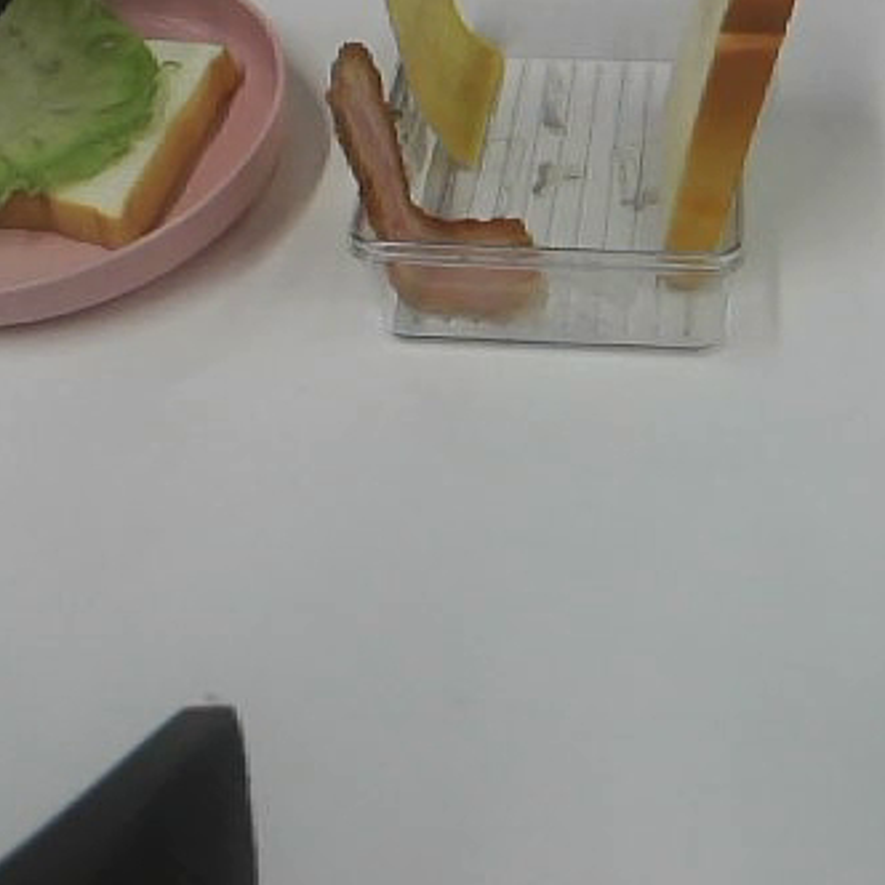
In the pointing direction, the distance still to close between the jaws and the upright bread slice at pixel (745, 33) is 32.5 centimeters.
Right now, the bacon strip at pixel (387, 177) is 36.2 centimeters from the gripper tips.
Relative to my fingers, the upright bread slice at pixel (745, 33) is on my right.
